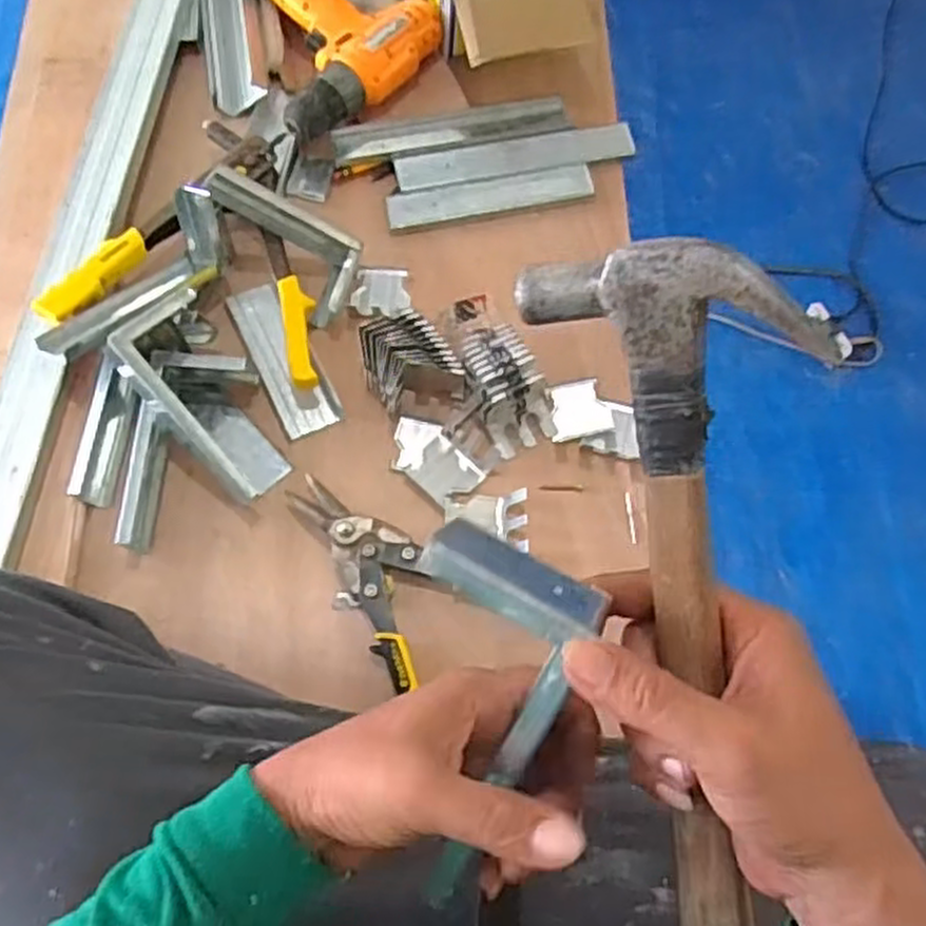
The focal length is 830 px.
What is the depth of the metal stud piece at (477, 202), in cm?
77.5
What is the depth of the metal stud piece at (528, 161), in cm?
78.1
